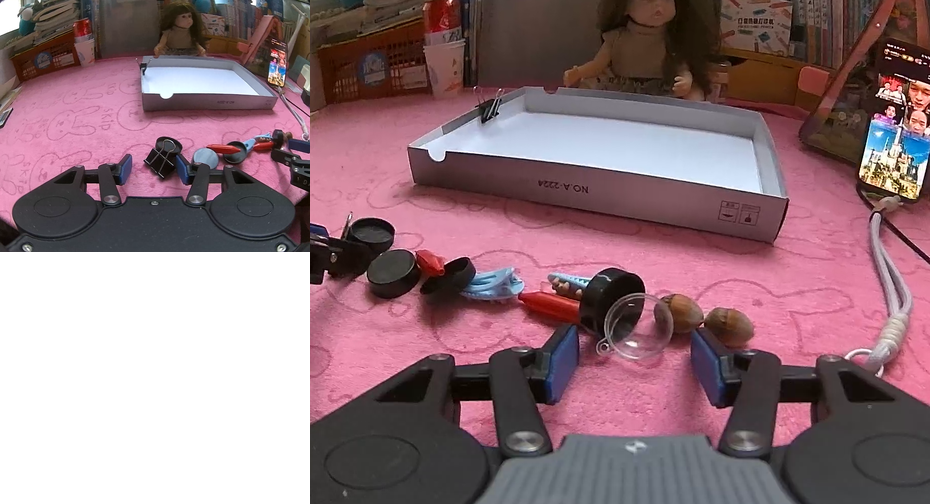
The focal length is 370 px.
Looking through the camera, the point at (871, 358) is about 6.0 in away.
Looking through the camera, the point at (727, 303) is about 7.9 in away.
Looking through the camera, the point at (376, 74) is about 23.9 in away.
Looking through the camera, the point at (754, 424) is about 2.4 in away.
Looking through the camera, the point at (463, 61) is about 22.9 in away.
Looking through the camera, the point at (841, 282) is about 8.5 in away.
